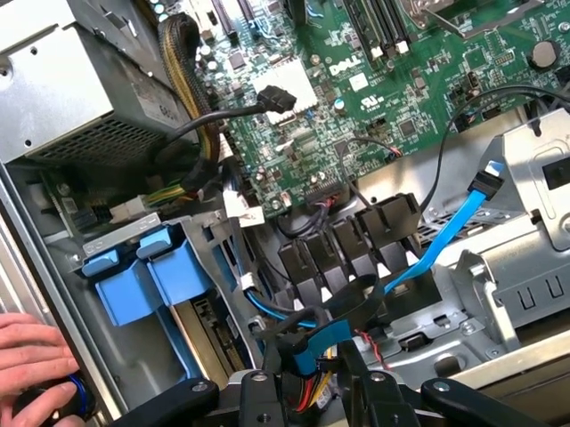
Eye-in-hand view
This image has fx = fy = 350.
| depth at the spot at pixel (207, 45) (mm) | 304 |
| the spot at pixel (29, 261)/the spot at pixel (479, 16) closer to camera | spot at pixel (29, 261) |
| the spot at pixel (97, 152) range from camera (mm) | 209 |
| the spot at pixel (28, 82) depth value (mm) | 166 |
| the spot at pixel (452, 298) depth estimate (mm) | 233 |
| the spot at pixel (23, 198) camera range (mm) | 178 |
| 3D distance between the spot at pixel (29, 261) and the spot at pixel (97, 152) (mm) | 73 |
